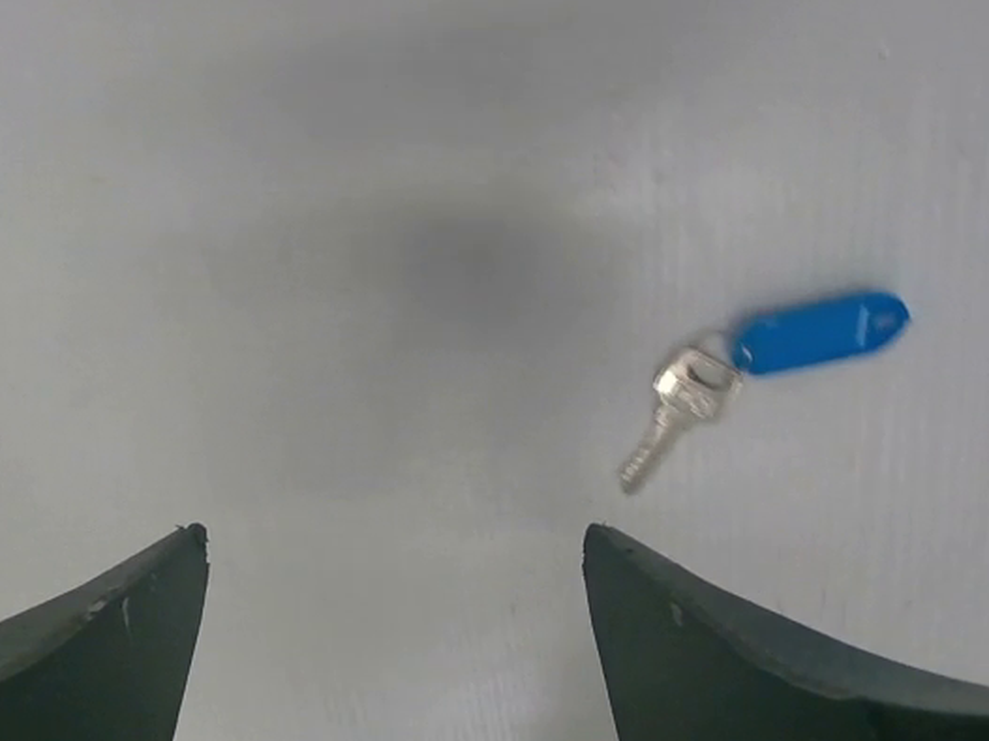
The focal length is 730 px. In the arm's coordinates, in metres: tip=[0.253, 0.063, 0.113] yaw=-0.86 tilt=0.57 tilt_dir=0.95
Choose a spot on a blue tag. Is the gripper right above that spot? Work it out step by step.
Blue tag: at (851, 325)
Going straight down, the gripper lands at: (443, 403)
Offset right in the picture: about 0.120 m
Offset up in the picture: about 0.032 m
Picture right, in the arm's axes = (cos(yaw), sin(yaw)) = (cos(-0.86), sin(-0.86)) = (0.652, -0.758)
Picture up, in the arm's axes = (-sin(yaw), cos(yaw)) = (0.758, 0.652)
Move = offset right * picture right + offset up * picture up = 0.120 * (0.652, -0.758) + 0.032 * (0.758, 0.652) = (0.102, -0.070) m
Target = tip + move = (0.253, 0.063) + (0.102, -0.070) = (0.355, -0.007) m
Distance to move = sqrt(0.102^2 + (-0.070)^2) = 0.124 m
Lined up (within 0.02 m)? 0.124 >= 0.02, so no
